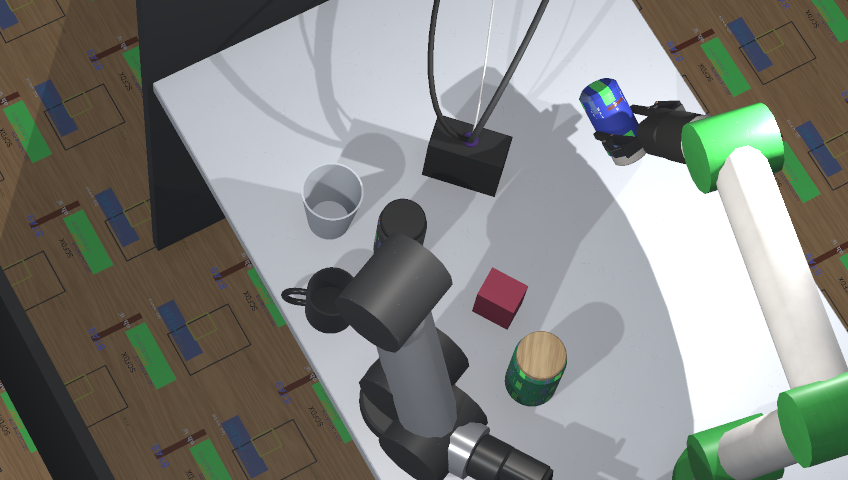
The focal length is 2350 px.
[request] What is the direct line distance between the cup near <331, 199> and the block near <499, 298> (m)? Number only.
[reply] 0.31
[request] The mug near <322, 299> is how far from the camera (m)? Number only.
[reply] 3.52
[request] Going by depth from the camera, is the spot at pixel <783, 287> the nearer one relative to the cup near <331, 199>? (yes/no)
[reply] Yes
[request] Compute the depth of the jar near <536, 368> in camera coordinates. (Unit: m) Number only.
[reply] 3.37
